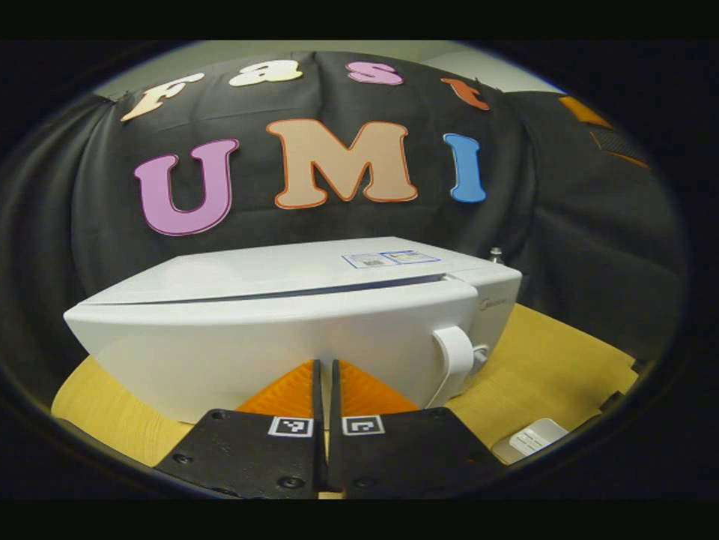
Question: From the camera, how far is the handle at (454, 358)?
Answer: 143 mm

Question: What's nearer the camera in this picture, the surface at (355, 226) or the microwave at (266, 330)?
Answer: the microwave at (266, 330)

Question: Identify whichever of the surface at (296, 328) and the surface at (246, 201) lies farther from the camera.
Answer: the surface at (246, 201)

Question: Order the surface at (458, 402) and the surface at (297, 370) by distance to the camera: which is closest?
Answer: the surface at (297, 370)

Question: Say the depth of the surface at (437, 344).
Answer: 161 mm

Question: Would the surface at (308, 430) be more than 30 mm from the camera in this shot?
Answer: yes

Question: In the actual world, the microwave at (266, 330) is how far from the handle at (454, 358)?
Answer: 124 mm

